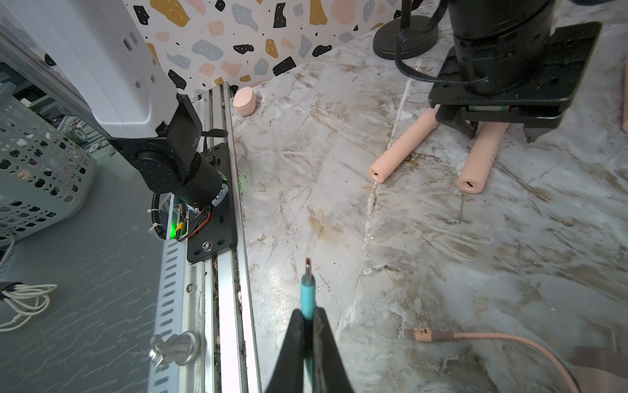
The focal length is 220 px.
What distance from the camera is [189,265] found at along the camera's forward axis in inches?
11.77

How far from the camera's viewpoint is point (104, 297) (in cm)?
31.2

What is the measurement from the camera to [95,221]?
400 millimetres

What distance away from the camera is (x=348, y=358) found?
0.668 feet

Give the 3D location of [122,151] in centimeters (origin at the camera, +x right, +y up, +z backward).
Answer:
(-19.1, 4.1, -22.5)

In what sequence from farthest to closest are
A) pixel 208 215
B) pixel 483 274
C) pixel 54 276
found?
pixel 54 276 → pixel 208 215 → pixel 483 274

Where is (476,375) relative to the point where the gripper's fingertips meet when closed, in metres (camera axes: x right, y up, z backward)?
(0.132, -0.083, -0.080)

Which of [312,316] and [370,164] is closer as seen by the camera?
[312,316]

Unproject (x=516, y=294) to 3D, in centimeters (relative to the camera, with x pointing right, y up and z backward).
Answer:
(18.2, -8.1, -19.3)

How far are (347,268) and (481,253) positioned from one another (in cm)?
13.2

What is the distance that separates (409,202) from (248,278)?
0.699 feet

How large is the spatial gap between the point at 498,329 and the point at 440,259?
6.4cm

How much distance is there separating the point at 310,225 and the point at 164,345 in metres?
0.186

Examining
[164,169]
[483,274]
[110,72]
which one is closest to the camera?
[110,72]

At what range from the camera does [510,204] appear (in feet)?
0.756

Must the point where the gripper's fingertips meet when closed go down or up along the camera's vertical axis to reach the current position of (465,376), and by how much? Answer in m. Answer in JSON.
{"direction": "down", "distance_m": 0.085}

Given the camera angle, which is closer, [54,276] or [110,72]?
[110,72]

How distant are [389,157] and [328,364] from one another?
0.246 meters

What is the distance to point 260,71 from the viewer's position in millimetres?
542

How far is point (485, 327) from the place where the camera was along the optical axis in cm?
18.8

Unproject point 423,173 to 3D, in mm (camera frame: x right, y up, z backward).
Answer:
(142, 25, -275)

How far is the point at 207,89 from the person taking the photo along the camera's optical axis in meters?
0.538

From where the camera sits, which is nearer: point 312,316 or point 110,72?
point 312,316

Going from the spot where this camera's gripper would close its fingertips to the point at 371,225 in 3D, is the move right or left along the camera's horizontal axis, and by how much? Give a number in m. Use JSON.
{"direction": "right", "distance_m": 0.073}

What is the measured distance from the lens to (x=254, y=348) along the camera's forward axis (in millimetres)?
230

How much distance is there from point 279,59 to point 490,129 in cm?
46.1

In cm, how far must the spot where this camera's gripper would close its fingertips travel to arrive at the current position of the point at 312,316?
0.9
